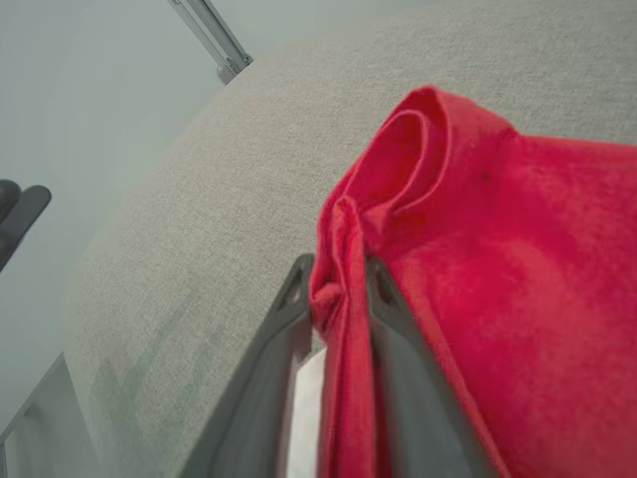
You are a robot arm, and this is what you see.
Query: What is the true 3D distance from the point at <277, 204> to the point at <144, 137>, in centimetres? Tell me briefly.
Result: approx 87.1 cm
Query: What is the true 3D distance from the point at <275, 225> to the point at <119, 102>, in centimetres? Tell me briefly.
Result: approx 87.7 cm
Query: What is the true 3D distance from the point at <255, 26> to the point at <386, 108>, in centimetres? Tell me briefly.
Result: approx 83.6 cm
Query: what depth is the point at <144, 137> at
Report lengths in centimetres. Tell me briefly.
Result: Maybe 92.3 cm.
